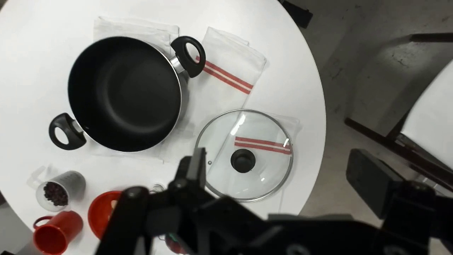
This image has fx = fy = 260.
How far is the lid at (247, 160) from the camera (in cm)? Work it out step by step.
Physical size: about 24.6 cm
Edges: (234, 110), (258, 199)
Size in the image = sqrt((258 - 234)^2 + (199 - 110)^2) = 92 px
Depth = focal length * physical size / size in the image = 260 * 24.6 / 92 = 69.5 cm
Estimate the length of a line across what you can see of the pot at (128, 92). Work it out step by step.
Physical size: about 24.6 cm
Edges: (127, 37), (127, 151)
Size in the image = 151 - 37 = 114 px
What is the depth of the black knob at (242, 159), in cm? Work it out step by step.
Physical size: about 5.7 cm
Edges: (234, 151), (251, 169)
Size in the image = sqrt((251 - 234)^2 + (169 - 151)^2) = 25 px
Depth = focal length * physical size / size in the image = 260 * 5.7 / 25 = 59.3 cm
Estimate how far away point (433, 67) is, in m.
1.313
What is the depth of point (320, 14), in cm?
129.0
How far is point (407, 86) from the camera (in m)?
1.346
